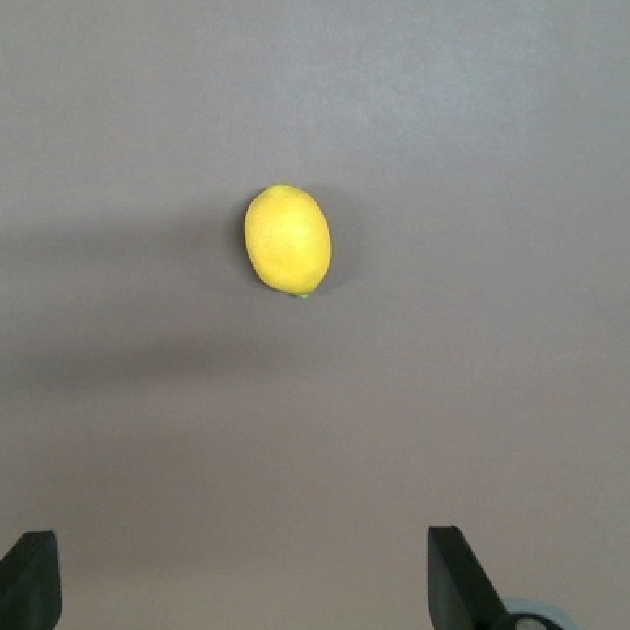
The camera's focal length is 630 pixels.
(1) Distance and direction, both horizontal and vertical, from the gripper's aim to the lemon (millimeters)?
Solution: 15 right / 85 up
(2) What's the forward offset of the lemon from the fingertips along the tool axis (millimeters)? Number only.
Solution: 291
